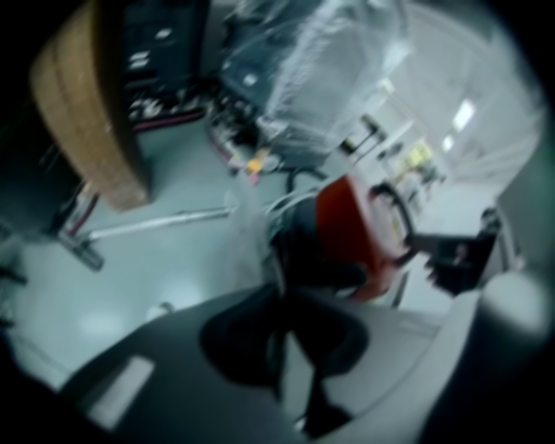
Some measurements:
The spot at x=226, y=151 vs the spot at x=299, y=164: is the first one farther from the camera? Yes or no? no
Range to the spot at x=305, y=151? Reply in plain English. The spot at x=305, y=151 lies at roughly 64.8 centimetres from the camera.
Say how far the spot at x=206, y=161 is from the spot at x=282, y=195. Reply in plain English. The actual distance between the spot at x=206, y=161 and the spot at x=282, y=195 is close to 41.3 centimetres.
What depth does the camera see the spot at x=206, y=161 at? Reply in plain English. From where the picture was taken, the spot at x=206, y=161 is about 55.4 centimetres away.
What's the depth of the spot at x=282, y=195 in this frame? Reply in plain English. From the look of it, the spot at x=282, y=195 is 66.8 centimetres from the camera.
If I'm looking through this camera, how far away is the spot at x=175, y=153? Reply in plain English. In camera coordinates, the spot at x=175, y=153 has a depth of 49.5 centimetres.
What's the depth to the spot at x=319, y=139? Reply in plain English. The range from the camera to the spot at x=319, y=139 is 58.9 centimetres.
